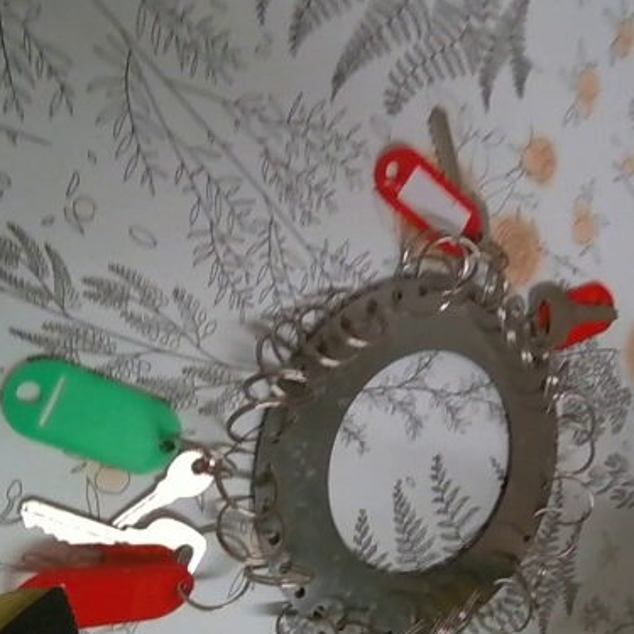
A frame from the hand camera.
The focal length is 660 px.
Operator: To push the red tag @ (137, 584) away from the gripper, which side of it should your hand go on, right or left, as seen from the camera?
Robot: right
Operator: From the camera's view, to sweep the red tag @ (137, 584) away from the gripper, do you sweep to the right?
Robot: no
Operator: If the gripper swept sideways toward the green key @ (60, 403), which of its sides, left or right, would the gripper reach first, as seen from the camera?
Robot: right
